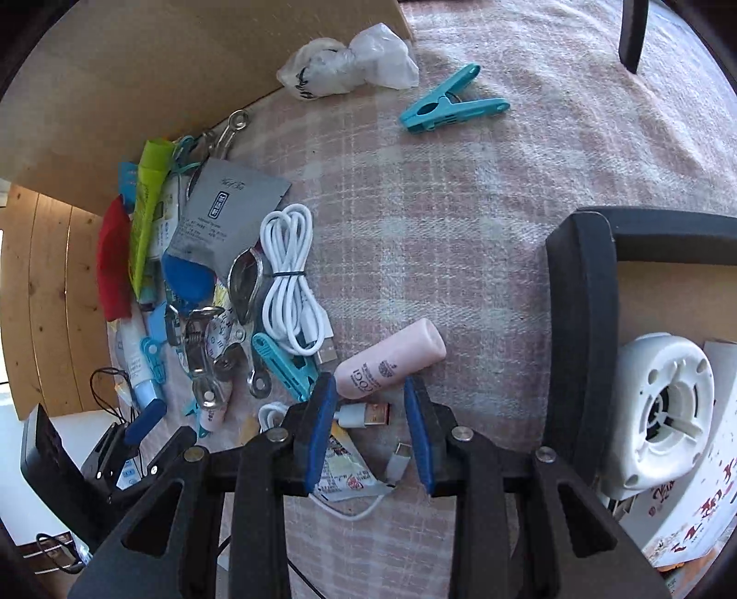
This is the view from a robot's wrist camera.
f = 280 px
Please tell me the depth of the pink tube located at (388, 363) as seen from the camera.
12.0 centimetres

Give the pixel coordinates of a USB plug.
(369, 415)

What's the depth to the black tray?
6.9 centimetres

